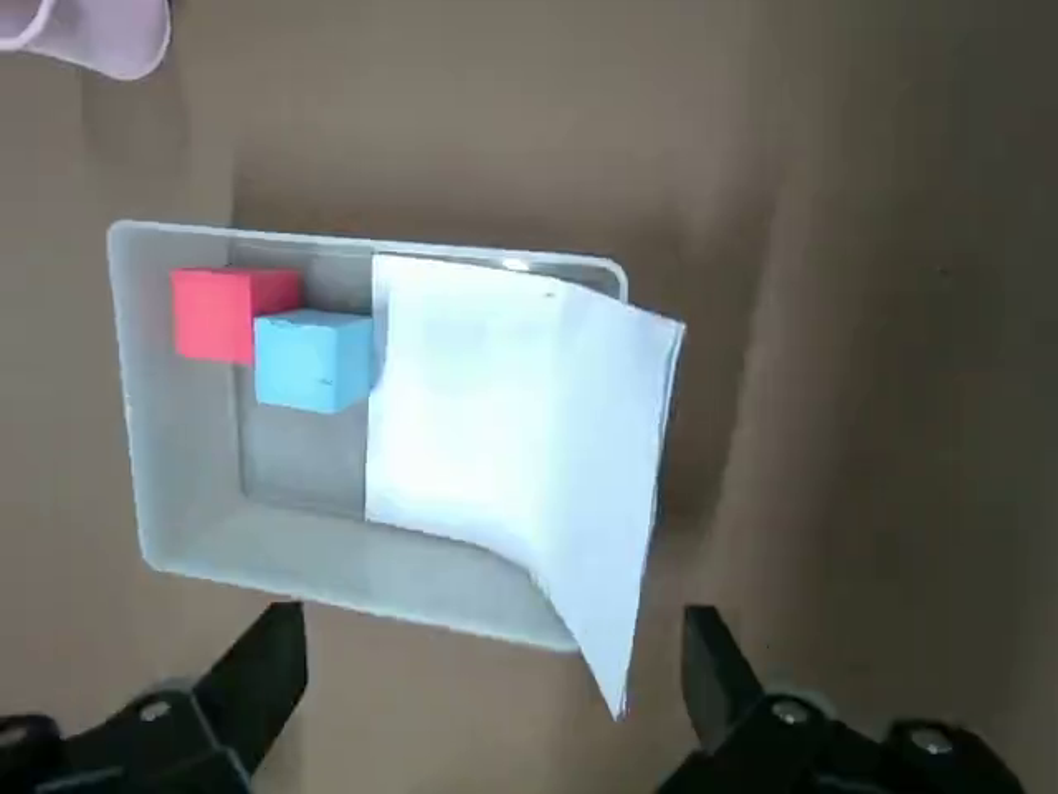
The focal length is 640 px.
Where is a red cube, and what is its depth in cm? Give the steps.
Position in the image: (232, 313)
Edge pixels: (237, 268), (237, 363)
Apparent span = 363 - 268 = 95 px
Real span: about 6.4 cm
Distance = focal length * real span / apparent span = 640 * 6.4 / 95 = 43.1 cm
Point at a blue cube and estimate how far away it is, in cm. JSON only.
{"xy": [313, 359], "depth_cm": 42.8}
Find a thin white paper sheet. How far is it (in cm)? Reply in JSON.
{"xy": [480, 412], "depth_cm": 47.7}
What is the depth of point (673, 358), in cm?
27.6
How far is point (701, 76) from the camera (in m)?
0.394
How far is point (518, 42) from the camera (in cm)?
41.1
